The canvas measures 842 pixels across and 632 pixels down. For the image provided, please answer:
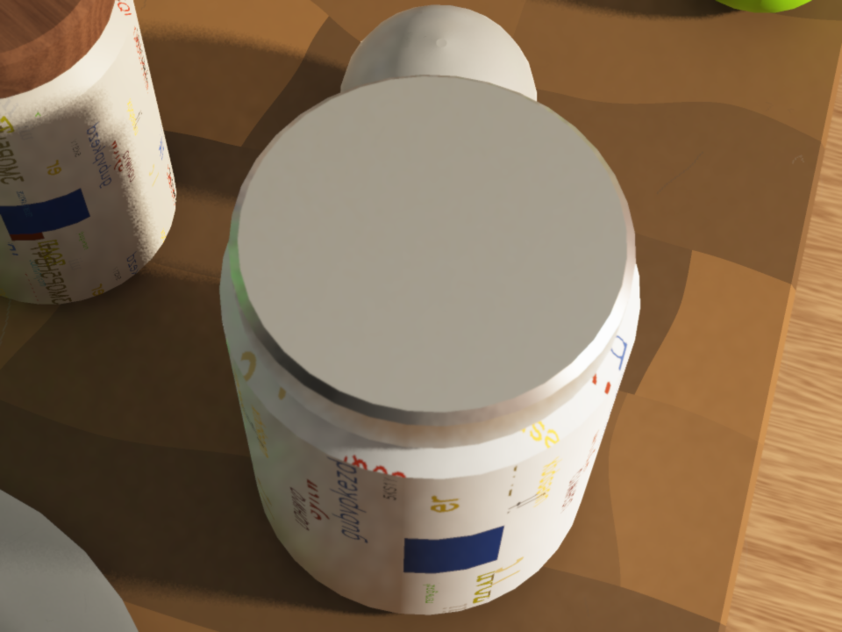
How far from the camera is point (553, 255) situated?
0.294 meters

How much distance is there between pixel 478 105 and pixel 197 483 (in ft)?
0.475

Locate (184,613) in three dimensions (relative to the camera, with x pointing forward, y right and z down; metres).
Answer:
(0.382, -0.061, 0.077)

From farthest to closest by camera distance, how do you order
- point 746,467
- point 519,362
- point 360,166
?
point 746,467 → point 360,166 → point 519,362

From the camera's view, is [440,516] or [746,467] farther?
[746,467]

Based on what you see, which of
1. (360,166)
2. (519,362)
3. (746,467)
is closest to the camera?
(519,362)

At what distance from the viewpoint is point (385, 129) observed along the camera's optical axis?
12.12 inches

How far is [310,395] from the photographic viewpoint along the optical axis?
0.284 metres

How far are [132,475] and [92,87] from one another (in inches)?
4.33

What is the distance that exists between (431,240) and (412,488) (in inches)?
1.99

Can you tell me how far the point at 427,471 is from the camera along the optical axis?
0.293 metres

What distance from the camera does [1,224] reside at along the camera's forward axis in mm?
378

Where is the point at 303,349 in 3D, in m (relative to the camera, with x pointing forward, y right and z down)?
(0.283, -0.023, 0.007)

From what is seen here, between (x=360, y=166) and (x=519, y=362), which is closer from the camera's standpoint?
(x=519, y=362)

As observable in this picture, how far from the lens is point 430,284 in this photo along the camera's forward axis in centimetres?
29.1

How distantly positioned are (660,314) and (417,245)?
0.489 ft

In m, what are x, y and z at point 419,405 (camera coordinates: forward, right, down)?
(0.279, 0.000, 0.017)

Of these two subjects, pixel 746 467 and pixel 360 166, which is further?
pixel 746 467

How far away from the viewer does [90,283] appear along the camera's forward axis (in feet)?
1.350

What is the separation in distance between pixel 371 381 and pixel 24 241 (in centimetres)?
14.5

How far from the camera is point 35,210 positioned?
0.373 meters

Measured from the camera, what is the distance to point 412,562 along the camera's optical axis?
340 mm

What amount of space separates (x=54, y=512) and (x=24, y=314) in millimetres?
62
